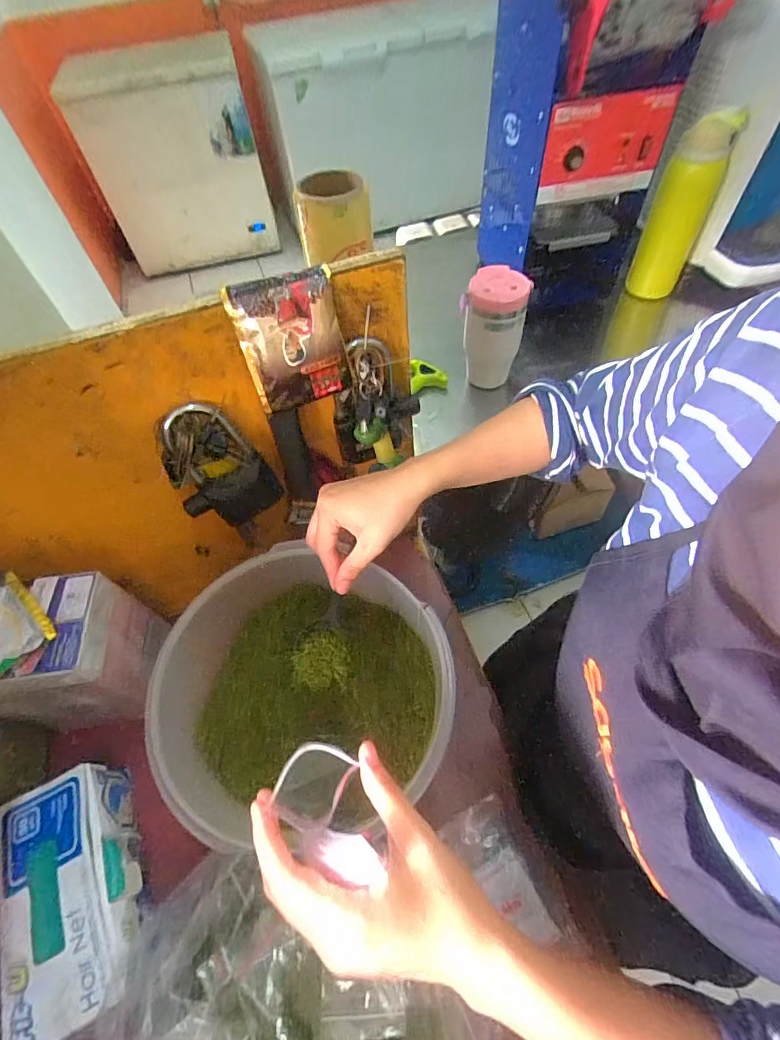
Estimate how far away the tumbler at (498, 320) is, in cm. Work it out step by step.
Edge pixels: (504, 265), (477, 389)
Actual span ~ 20.5 cm
Span in pixels = sqrt((504 - 477)**2 + (389 - 265)**2) = 127 px
Focal length ~ 470 px
Depth = focal length * actual span / span in pixels = 470 * 20.5 / 127 = 75.9 cm
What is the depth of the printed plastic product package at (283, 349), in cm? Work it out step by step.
Edge pixels: (267, 277), (296, 408)
Actual span ~ 11.3 cm
Span in pixels = sqrt((296 - 267)**2 + (408 - 277)**2) = 134 px
Depth = focal length * actual span / span in pixels = 470 * 11.3 / 134 = 39.6 cm
